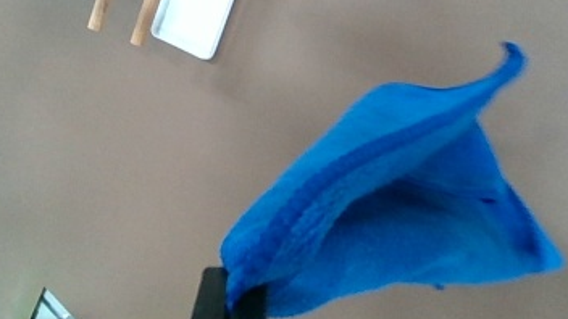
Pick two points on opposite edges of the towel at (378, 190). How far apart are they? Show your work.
True size ≈ 5.5 cm
Opposite edges: (361, 99), (396, 284)
Apparent size = √((396 − 361)² + (284 − 99)²) = 188 px
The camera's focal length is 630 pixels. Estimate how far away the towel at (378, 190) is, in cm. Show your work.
Distance = focal length × true size ÷ apparent size = 630 × 5.5 ÷ 188 = 18.4 cm
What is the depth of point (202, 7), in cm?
76.9
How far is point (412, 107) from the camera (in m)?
0.185
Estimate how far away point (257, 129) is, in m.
0.713
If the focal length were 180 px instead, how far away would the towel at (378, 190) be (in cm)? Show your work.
Distance = focal length × true size ÷ apparent size = 180 × 5.5 ÷ 188 = 5.3 cm
